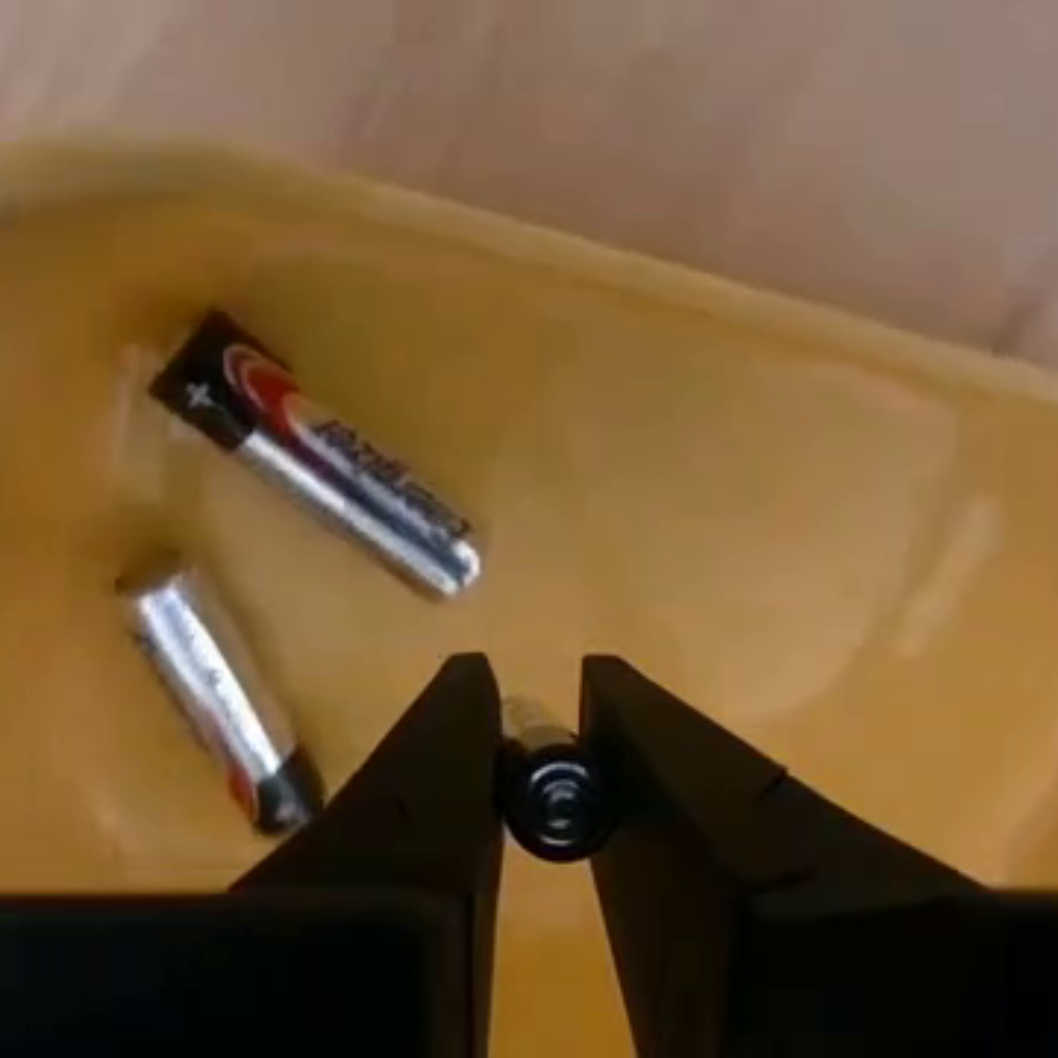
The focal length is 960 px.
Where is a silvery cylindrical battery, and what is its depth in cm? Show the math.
Position in the image: (183, 627)
Endpoints: (186, 718), (259, 674)
Size in the image = √((259 - 186)² + (718 - 674)²) = 85 px
Physical size ≈ 1.3 cm
Distance from the camera = focal length · physical size / size in the image = 960 · 1.3 / 85 = 14.7 cm
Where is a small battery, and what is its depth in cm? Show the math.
Position in the image: (221, 386)
Endpoints: (180, 348), (469, 583)
Size in the image = √((469 - 180)² + (583 - 348)²) = 372 px
Physical size ≈ 5.3 cm
Distance from the camera = focal length · physical size / size in the image = 960 · 5.3 / 372 = 13.7 cm
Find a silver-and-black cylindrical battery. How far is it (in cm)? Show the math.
Position in the image: (553, 792)
Endpoints: (503, 718), (587, 853)
Size in the image = √((587 - 503)² + (853 - 718)²) = 159 px
Physical size ≈ 1.5 cm
Distance from the camera = focal length · physical size / size in the image = 960 · 1.5 / 159 = 9.1 cm
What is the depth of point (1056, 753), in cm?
16.9
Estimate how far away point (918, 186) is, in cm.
13.0
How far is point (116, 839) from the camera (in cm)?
16.9
